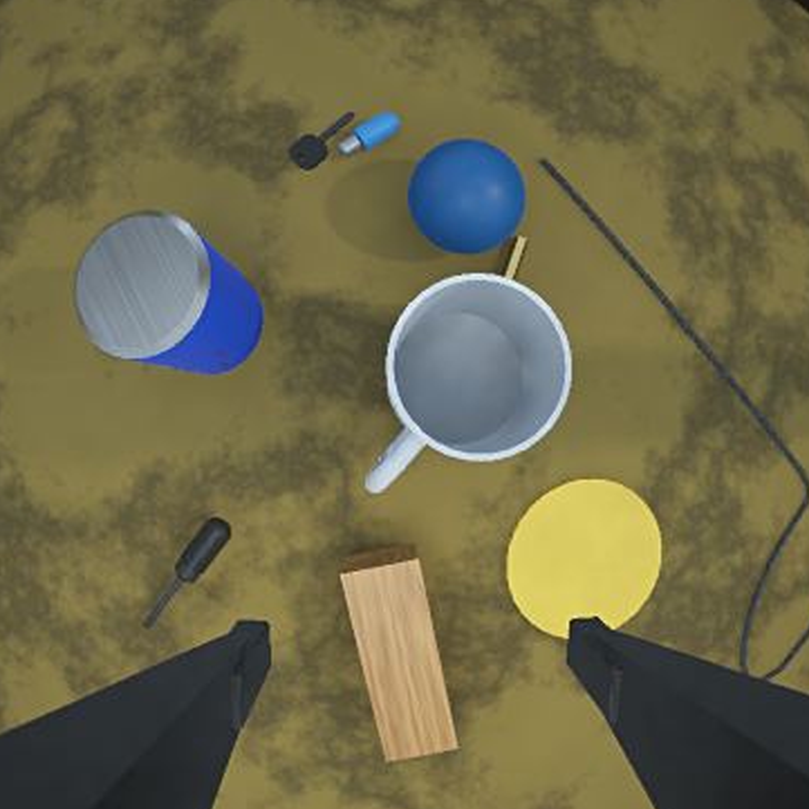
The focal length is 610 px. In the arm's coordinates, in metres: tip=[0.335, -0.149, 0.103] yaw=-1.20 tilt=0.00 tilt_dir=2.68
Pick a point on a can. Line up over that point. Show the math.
Can: pixel (164, 296)
Spot straight below the gripper: (402, 522)
Error right in the picture ~ -0.102 m
Error up in the picture ~ 0.113 m
Picture right, in the arm's axes = (cos(yaw), sin(yaw)) = (cos(-1.20), sin(-1.20)) = (0.362, -0.932)
Picture up, in the arm's axes = (-sin(yaw), cos(yaw)) = (0.932, 0.362)
Move = error right * picture right + error up * picture up = -0.102 * (0.362, -0.932) + 0.113 * (0.932, 0.362) = (0.068, 0.136) m
New position = tip + move = (0.335, -0.149) + (0.068, 0.136) = (0.403, -0.013) m
Length of the move = sqrt(0.068**2 + 0.136**2) = 0.152 m
Lined up already (within 0.02 m)? 0.152 >= 0.02, so no
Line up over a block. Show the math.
Block: pixel (400, 651)
Spot straight below the gripper: (402, 522)
Error right in the picture ~ -0.001 m
Error up in the picture ~ -0.067 m
Picture right, in the arm's axes = (cos(yaw), sin(yaw)) = (cos(-1.20), sin(-1.20)) = (0.362, -0.932)
Picture up, in the arm's axes = (-sin(yaw), cos(yaw)) = (0.932, 0.362)
Move = error right * picture right + error up * picture up = -0.001 * (0.362, -0.932) + (-0.067) * (0.932, 0.362) = (-0.063, -0.023) m
New position = tip + move = (0.335, -0.149) + (-0.063, -0.023) = (0.272, -0.172) m
Length of the move = sqrt((-0.063)**2 + (-0.023)**2) = 0.067 m
Lined up already (within 0.02 m)? 0.067 >= 0.02, so no
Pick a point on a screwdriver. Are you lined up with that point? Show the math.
Screwdriver: pixel (196, 559)
Spot straight below the gripper: (402, 522)
Error right in the picture ~ -0.123 m
Error up in the picture ~ -0.023 m
Picture right, in the arm's axes = (cos(yaw), sin(yaw)) = (cos(-1.20), sin(-1.20)) = (0.362, -0.932)
Picture up, in the arm's axes = (-sin(yaw), cos(yaw)) = (0.932, 0.362)
Move = error right * picture right + error up * picture up = -0.123 * (0.362, -0.932) + (-0.023) * (0.932, 0.362) = (-0.066, 0.106) m
New position = tip + move = (0.335, -0.149) + (-0.066, 0.106) = (0.269, -0.043) m
Length of the move = sqrt((-0.066)**2 + 0.106**2) = 0.125 m
Lined up (within 0.02 m)? 0.125 >= 0.02, so no
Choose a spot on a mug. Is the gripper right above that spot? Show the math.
Mug: pixel (473, 373)
Spot straight below the gripper: (402, 522)
Error right in the picture ~ 0.042 m
Error up in the picture ~ 0.089 m
Picture right, in the arm's axes = (cos(yaw), sin(yaw)) = (cos(-1.20), sin(-1.20)) = (0.362, -0.932)
Picture up, in the arm's axes = (-sin(yaw), cos(yaw)) = (0.932, 0.362)
Move = error right * picture right + error up * picture up = 0.042 * (0.362, -0.932) + 0.089 * (0.932, 0.362) = (0.098, -0.007) m
New position = tip + move = (0.335, -0.149) + (0.098, -0.007) = (0.433, -0.156) m
Length of the move = sqrt(0.098**2 + (-0.007)**2) = 0.098 m
Lined up (within 0.02 m)? 0.098 >= 0.02, so no
